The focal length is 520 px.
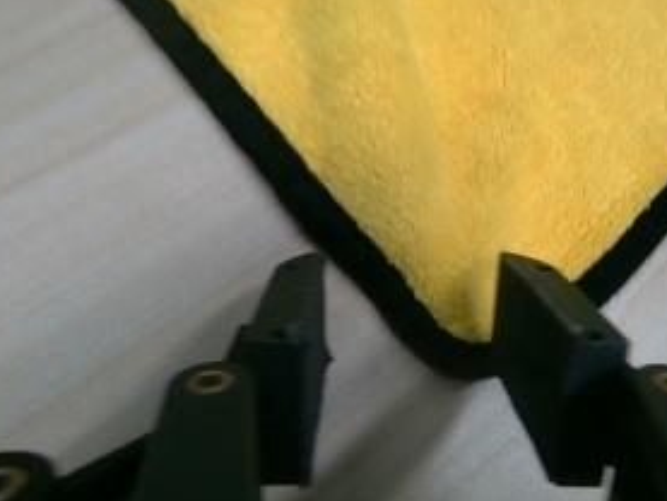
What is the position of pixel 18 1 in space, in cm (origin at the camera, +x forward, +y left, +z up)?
(14.2, 8.2, 6.5)

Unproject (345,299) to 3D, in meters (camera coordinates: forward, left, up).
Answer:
(0.122, -0.003, -0.012)

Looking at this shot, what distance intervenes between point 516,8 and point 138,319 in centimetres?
14.2

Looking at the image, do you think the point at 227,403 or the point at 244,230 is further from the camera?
the point at 244,230

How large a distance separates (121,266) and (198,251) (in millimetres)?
17

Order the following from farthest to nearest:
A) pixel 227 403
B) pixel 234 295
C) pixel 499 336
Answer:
pixel 234 295 → pixel 499 336 → pixel 227 403

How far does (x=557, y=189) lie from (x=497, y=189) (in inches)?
0.71

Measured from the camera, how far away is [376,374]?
0.116m

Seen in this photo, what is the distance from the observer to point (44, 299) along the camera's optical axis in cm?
11.4

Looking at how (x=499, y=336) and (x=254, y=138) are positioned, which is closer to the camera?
(x=499, y=336)

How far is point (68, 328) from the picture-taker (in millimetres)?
112

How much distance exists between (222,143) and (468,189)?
2.53 inches

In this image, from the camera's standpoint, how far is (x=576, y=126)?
0.489 feet

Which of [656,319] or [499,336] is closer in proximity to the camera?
[499,336]

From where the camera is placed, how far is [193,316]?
11.6cm

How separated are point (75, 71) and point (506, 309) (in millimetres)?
120

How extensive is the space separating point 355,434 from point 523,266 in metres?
0.051

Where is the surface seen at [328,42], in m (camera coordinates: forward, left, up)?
(0.143, 0.001, 0.057)

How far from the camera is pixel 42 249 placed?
11.8cm

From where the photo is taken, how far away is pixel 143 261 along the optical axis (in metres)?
0.120

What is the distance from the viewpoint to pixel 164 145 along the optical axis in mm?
132

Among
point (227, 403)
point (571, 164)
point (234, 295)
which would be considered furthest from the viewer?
point (571, 164)

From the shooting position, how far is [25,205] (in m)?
0.121
